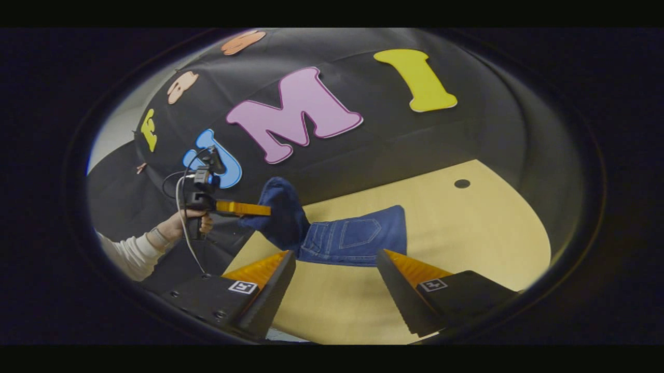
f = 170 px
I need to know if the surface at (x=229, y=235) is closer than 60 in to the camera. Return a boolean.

True

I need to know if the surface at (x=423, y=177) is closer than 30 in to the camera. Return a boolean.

True

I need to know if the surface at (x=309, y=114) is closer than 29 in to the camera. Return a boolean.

True

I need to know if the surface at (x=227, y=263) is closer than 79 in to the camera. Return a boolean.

True

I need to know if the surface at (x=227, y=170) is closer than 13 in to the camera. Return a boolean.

False

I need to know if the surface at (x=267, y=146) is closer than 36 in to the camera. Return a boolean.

True

